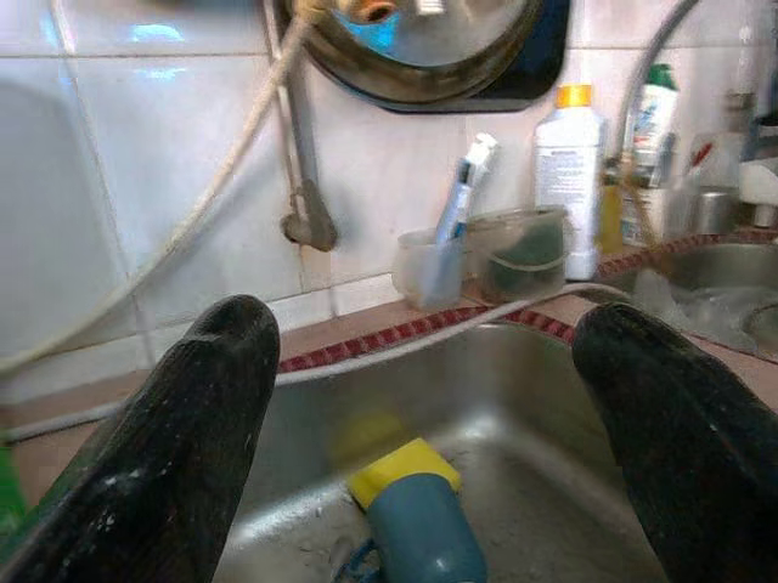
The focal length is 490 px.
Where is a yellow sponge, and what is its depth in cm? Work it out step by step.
Location: (415, 458)
Opposite edges: (348, 481), (447, 463)
Apparent size = sqrt((447 - 348)^2 + (481 - 463)^2) = 101 px
Real size: about 10.3 cm
Depth = focal length * real size / apparent size = 490 * 10.3 / 101 = 50.0 cm
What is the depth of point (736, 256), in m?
0.751
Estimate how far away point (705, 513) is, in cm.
6.6
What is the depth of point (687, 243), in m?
0.741
